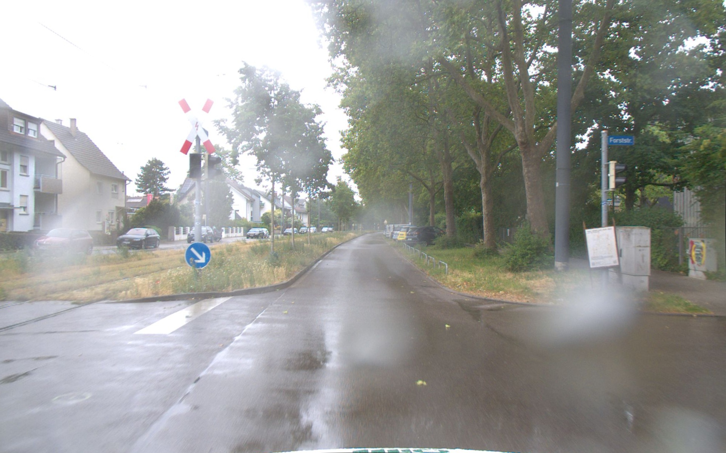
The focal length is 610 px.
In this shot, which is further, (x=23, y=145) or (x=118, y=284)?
(x=23, y=145)

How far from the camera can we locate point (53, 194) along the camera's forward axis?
47.9 m

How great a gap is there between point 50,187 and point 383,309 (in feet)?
143

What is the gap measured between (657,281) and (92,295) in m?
13.9

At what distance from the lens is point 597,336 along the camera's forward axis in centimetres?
890

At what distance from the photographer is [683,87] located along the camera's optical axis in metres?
21.3

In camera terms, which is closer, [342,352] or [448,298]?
[342,352]

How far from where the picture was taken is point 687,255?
672 inches

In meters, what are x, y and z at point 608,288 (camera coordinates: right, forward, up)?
(5.46, 13.89, -1.42)

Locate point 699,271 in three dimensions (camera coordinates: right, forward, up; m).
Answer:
(8.94, 16.53, -1.25)

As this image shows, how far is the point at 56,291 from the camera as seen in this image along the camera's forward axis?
14.7 meters

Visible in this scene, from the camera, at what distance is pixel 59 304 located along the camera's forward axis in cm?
1256

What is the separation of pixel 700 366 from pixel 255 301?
9.79 metres

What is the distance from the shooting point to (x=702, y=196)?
55.8 ft

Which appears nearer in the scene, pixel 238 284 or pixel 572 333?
pixel 572 333

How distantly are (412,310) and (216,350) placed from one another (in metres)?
4.90

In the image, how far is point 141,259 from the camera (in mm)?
28329

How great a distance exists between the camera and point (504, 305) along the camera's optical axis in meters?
13.3

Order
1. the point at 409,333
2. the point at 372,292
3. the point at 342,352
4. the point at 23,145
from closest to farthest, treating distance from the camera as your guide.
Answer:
the point at 342,352 → the point at 409,333 → the point at 372,292 → the point at 23,145

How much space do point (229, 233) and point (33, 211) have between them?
38594mm

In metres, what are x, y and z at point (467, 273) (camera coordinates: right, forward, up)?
(3.24, 20.08, -1.58)

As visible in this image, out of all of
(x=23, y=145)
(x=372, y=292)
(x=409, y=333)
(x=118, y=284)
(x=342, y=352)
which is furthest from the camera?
(x=23, y=145)

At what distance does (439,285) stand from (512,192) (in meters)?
19.4
